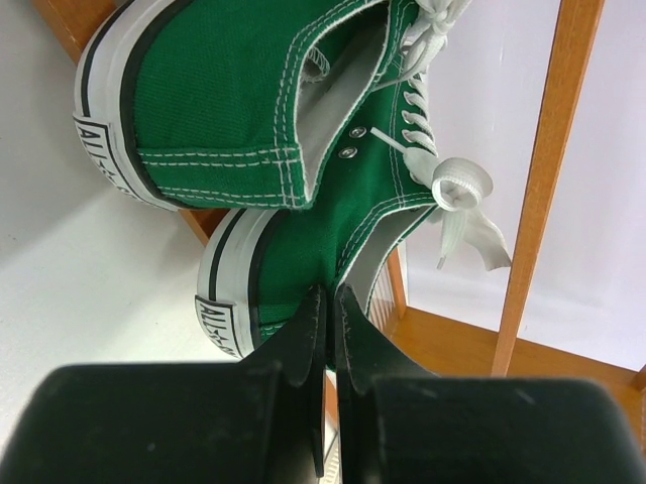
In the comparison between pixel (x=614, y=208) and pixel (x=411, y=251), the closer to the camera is pixel (x=614, y=208).
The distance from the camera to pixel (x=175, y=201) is 13 centimeters.
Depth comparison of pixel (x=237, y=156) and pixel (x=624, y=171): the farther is pixel (x=624, y=171).
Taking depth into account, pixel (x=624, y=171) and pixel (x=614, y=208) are 4 centimeters apart.
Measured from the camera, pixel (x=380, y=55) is 15 centimeters away.
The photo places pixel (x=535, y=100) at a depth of 36 centimeters.
